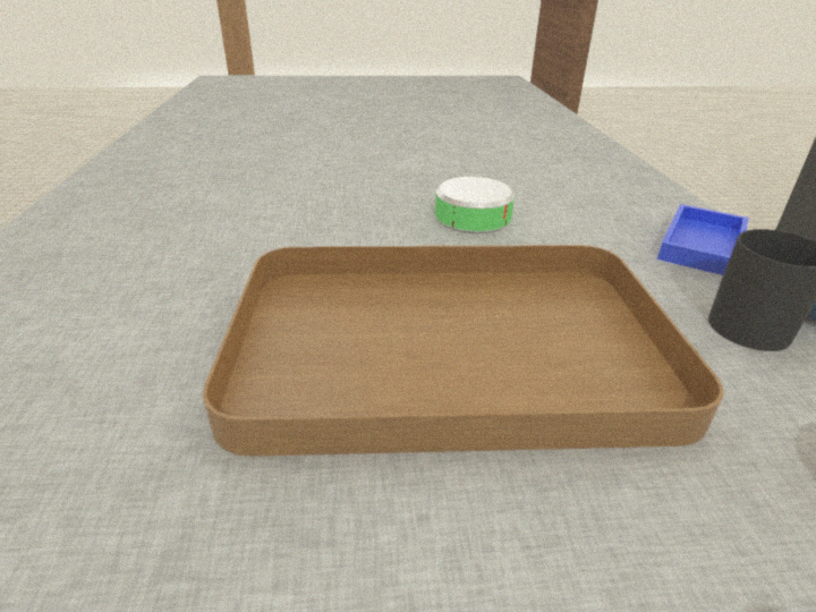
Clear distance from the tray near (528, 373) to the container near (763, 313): 2 in
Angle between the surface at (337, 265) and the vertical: 0°
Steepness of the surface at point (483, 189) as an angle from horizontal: 0°
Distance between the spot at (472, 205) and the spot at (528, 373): 9 in
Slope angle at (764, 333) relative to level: 88°
